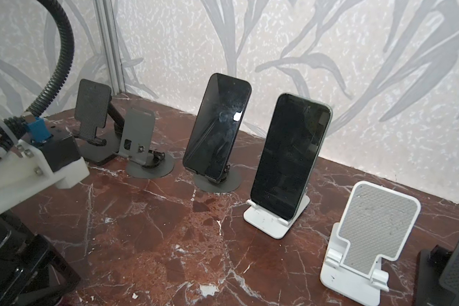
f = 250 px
Question: Would you mind estimating how wide the dark phone located at column 301, row 116 is? A rough figure will do.
Answer: around 69 mm

Question: I want the one farther from the camera, the white stand located at column 272, row 224 or the dark phone located at column 301, row 116.
Answer: the white stand

Question: If I'm looking through this camera, how far away is the grey round stand located at column 231, row 183? A rough figure will do.
Answer: around 429 mm

